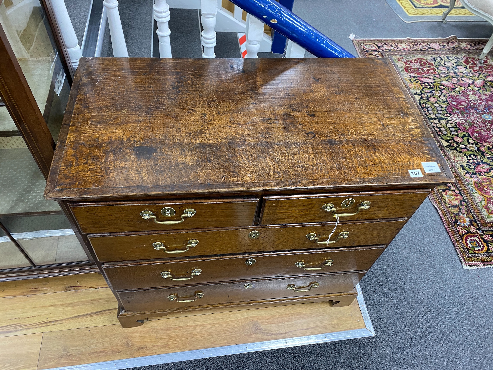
Along the camera's viewing axis, the bottom drawer at pixel (237, 291) is 1.442 m out.
Out of the string tag and the spot at (143, 33), the one further from the camera is the spot at (143, 33).
Straight-line distance, the string tag at pixel (334, 228) to the spot at (143, 33): 1.097 m.
Of the spot at (26, 248) and the top drawer at pixel (164, 214), the one in front from the camera's view is the top drawer at pixel (164, 214).
By my estimate, the spot at (34, 24) is 1.139 m from the camera.
